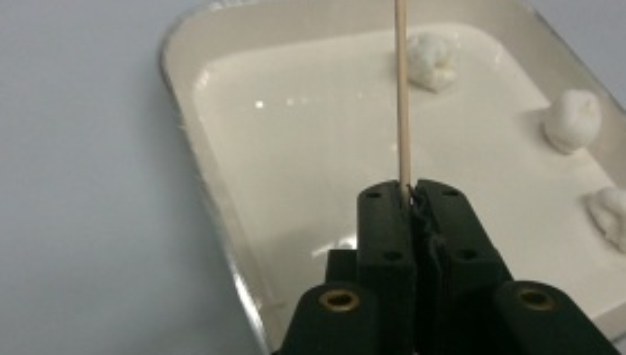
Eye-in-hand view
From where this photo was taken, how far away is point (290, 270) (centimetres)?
13.9 centimetres

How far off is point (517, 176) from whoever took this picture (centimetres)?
16.9 centimetres

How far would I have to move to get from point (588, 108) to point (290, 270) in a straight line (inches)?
4.8 inches

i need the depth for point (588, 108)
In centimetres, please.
17.0 centimetres

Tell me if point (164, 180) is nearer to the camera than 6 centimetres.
no

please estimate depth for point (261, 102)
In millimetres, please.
174 millimetres

